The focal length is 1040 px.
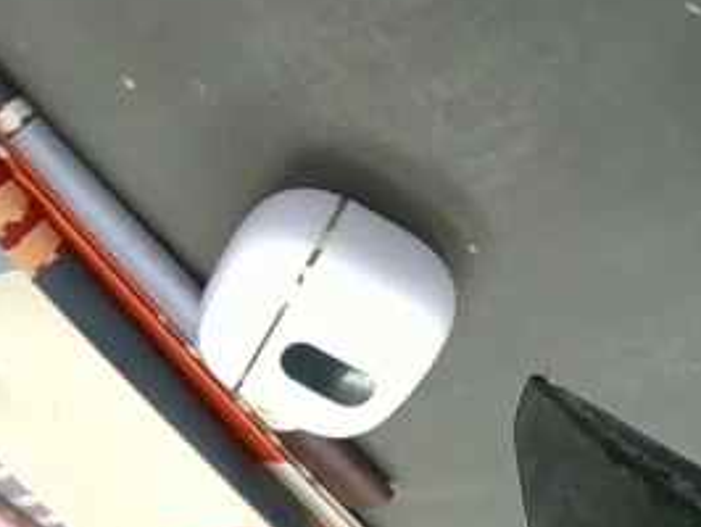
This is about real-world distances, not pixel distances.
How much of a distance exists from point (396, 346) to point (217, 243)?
50 mm

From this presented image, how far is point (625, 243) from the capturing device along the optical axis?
0.612 ft

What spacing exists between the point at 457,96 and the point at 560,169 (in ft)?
0.071

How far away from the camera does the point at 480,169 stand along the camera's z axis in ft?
0.609

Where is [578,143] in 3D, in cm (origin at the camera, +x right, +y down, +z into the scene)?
(3.7, -2.0, 17.7)

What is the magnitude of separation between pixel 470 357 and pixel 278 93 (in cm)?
6.8

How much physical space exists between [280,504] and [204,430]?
0.091 ft

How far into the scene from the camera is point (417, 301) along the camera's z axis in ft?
0.615

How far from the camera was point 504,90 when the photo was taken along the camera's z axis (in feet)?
0.572

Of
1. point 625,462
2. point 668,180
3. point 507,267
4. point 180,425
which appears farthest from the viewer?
point 180,425

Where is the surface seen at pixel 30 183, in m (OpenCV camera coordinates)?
(-0.068, -0.017, 0.214)

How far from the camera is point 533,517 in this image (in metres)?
0.145

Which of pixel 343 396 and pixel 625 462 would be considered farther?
pixel 343 396

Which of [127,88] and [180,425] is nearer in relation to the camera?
[127,88]

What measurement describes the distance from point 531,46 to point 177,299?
9.7 cm

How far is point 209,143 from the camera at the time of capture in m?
0.202

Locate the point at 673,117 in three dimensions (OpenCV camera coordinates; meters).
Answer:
(0.050, -0.023, 0.168)

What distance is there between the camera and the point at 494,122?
179 mm

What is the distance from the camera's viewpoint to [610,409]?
0.213 m

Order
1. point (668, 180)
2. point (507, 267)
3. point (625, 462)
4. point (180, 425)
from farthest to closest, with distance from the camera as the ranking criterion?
point (180, 425) > point (507, 267) > point (668, 180) > point (625, 462)

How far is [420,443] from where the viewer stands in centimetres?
23.8

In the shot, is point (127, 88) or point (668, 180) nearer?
point (668, 180)

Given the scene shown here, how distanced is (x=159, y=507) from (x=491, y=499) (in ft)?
0.325
